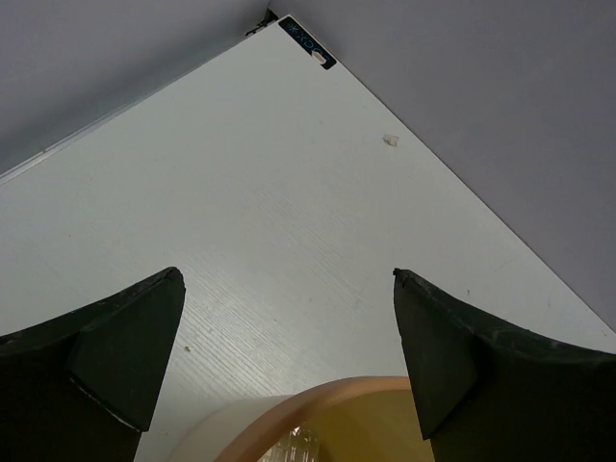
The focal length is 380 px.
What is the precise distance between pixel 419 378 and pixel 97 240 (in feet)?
1.234

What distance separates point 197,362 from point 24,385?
0.348 metres

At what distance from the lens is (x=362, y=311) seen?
483 mm

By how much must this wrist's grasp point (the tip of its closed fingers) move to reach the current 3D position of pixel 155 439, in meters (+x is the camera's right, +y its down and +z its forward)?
(-0.132, 0.176, 0.203)

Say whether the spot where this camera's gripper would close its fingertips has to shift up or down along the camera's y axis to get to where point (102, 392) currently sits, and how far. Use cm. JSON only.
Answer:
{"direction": "down", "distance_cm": 2.0}

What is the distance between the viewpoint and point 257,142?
20.20 inches

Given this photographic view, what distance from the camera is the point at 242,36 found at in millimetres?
605

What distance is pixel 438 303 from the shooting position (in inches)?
4.14

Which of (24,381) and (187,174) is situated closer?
(24,381)

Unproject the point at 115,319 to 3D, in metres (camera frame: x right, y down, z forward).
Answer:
(-0.046, 0.021, 0.094)

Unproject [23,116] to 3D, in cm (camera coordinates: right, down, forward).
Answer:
(-29.4, -12.5, 39.6)

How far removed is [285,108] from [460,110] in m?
0.263

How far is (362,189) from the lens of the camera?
554 mm

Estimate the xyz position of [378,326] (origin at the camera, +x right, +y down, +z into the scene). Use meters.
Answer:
(0.100, 0.118, 0.484)

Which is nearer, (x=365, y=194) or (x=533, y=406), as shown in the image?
(x=533, y=406)

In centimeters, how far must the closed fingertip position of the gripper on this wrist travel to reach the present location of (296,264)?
32.3

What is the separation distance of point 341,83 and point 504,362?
610 mm

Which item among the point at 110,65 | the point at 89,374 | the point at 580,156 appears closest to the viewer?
the point at 89,374

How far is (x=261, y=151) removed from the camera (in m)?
0.511

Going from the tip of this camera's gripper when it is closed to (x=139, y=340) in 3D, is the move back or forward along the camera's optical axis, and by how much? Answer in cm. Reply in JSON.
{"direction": "back", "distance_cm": 4.1}

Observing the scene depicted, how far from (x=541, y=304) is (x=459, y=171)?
25.4cm

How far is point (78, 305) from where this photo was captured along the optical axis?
1.207 ft

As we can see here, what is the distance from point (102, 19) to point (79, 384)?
1.398 ft

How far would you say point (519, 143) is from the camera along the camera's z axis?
21.53 inches

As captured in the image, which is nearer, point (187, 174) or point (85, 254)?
point (85, 254)

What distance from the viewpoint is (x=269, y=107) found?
0.543 metres

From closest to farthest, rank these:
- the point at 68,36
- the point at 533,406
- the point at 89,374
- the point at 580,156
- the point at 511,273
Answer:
the point at 533,406, the point at 89,374, the point at 68,36, the point at 580,156, the point at 511,273
